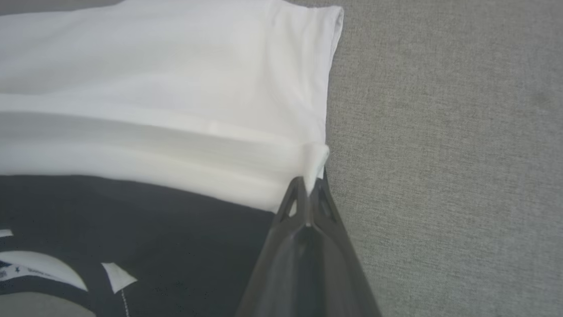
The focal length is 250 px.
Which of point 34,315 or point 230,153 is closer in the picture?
point 230,153

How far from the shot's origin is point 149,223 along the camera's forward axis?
5.85 inches

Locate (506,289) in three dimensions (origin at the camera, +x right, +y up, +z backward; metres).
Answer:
(0.126, -0.074, -0.127)

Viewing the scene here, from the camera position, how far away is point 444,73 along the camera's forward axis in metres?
0.16

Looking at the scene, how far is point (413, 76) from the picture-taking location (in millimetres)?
164

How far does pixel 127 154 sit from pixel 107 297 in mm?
84

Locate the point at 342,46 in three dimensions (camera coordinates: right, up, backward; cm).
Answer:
(4.4, 8.0, -17.7)

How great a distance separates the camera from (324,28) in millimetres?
169

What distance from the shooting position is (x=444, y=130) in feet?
0.50

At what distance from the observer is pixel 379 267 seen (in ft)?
0.46

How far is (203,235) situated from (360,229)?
9.1cm

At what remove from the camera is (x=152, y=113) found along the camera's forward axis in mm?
153

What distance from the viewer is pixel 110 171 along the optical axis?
0.16 meters

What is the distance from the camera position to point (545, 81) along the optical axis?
0.497 ft

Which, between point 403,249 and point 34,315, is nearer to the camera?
point 403,249

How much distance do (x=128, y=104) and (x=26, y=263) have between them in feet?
0.39

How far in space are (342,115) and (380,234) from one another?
7.8 cm

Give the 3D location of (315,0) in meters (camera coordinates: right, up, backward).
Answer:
(0.027, 0.123, -0.192)

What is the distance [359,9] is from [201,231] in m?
0.19

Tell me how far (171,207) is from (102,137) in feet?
0.20

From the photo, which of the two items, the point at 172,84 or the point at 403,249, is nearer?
the point at 403,249
